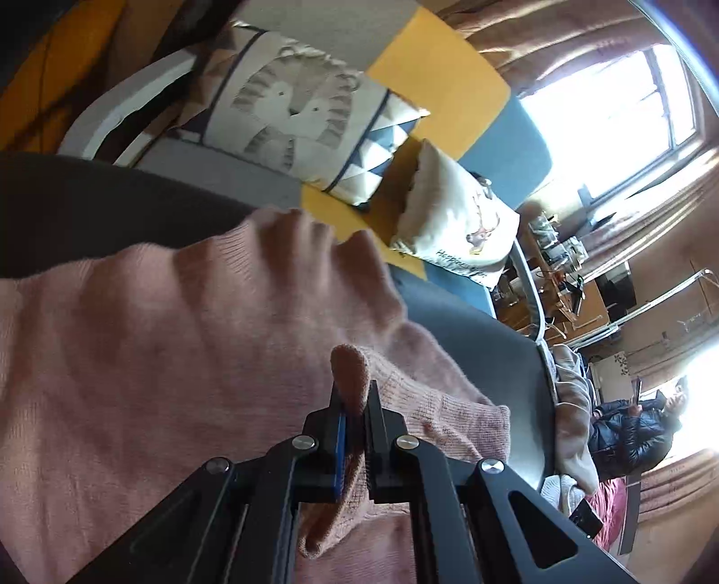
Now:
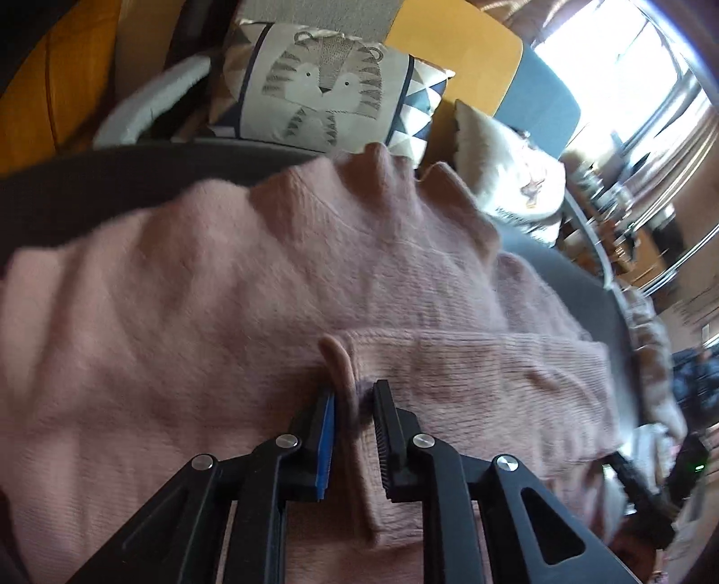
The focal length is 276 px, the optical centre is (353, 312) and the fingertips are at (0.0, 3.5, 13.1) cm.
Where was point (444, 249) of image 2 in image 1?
[339, 323]
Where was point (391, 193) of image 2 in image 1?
[300, 267]
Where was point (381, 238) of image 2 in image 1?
[279, 314]
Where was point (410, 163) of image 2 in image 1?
[334, 226]
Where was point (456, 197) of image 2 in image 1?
[368, 267]
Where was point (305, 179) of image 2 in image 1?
[224, 250]
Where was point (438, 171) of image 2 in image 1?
[359, 239]
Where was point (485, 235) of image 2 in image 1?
[386, 308]
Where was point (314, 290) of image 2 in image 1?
[213, 360]
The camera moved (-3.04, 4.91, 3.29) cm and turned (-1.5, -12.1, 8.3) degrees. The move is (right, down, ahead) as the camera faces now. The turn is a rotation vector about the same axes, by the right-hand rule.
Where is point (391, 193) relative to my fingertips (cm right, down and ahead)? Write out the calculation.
In image 1: (300, 267)
Lens distortion: too large to triangulate
Depth by eye ≈ 19.1 cm
Right of the camera ≈ 2.8 cm
Down from the camera ≈ -8.9 cm
From the fingertips = (right, down, depth) − fingertips = (2.8, -8.9, 19.1) − (0.0, 3.5, 13.1) = (2.8, -12.4, 6.0) cm
Between the fingers? no
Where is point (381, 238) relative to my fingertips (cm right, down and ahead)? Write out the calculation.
In image 1: (279, 314)
Lens distortion: small
Without the rotation = (279, 314) rotated by (1.5, 12.1, -8.3) degrees = (339, 313)
Disparity in y = 313 − 238 = 75 px
Pixels from centre = 313 − 312 = 1 px
Depth = (focal length × move down − pixels from centre × move ahead) / disparity = (276 × 4.91 − 1 × 3.29) / 75 = (1355.16 − 3.29) / 75 = 1351.87 / 75 = 18.0 cm
Right of the camera ≈ 1.9 cm
Down from the camera ≈ -5.0 cm
From the fingertips = (right, down, depth) − fingertips = (1.9, -5.0, 18.0) − (0.0, 3.5, 13.1) = (1.9, -8.5, 4.9) cm
Between the fingers? no
